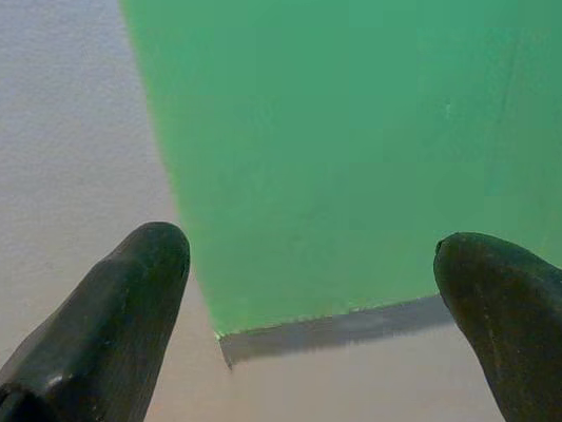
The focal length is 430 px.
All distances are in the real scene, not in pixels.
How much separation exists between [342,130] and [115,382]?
0.540 ft

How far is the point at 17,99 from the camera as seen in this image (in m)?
0.183

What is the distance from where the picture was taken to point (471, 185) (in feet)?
0.766

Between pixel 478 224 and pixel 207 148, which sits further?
pixel 478 224

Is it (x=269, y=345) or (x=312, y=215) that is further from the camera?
(x=269, y=345)

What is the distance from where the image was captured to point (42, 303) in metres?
0.239

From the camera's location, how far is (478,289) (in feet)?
0.276

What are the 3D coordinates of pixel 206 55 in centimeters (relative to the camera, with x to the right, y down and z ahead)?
(-3.1, -6.5, 17.9)

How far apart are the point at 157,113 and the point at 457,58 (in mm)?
139

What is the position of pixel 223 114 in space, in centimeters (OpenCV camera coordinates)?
(-2.6, -4.3, 19.3)

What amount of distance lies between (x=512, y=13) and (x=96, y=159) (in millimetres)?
202

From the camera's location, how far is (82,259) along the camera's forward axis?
8.96 inches

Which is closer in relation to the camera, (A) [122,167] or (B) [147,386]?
(B) [147,386]

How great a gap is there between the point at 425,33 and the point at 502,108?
0.194 ft

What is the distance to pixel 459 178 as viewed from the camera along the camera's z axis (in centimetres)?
23.0

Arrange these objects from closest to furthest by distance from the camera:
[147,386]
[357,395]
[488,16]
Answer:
[147,386], [488,16], [357,395]

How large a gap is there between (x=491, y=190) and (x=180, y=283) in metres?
0.200

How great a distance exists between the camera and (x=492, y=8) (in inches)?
7.41

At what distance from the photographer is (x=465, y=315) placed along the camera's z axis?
0.089 m

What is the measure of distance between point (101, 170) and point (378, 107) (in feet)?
0.440

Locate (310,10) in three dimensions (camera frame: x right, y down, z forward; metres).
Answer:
(0.012, -0.083, 0.177)

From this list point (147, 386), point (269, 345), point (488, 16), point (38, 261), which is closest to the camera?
point (147, 386)

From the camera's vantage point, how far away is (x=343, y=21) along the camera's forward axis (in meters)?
0.181
